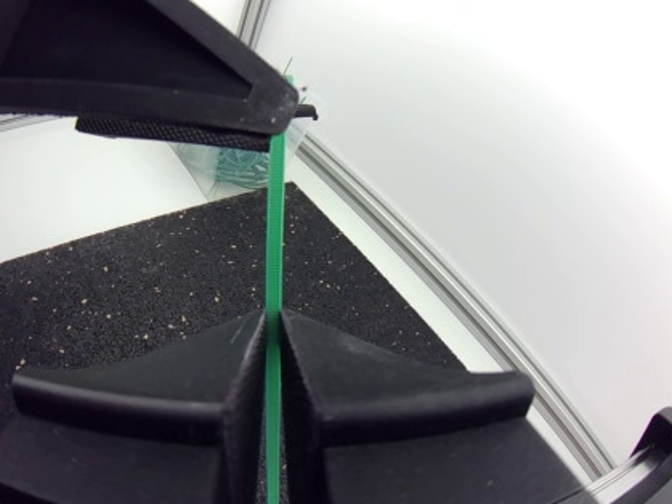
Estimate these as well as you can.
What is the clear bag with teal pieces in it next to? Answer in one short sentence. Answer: The clear bag is next to the far edge of the speckled mat.
Give me the direct distance from point x=462, y=12 to the spot located at x=220, y=161. Answer: 0.439 meters
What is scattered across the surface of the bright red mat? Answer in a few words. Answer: The mat is black, with pale flecks.
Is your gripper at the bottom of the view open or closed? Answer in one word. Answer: Closed
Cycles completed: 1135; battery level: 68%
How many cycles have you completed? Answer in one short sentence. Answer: I have completed 1135 cycles.
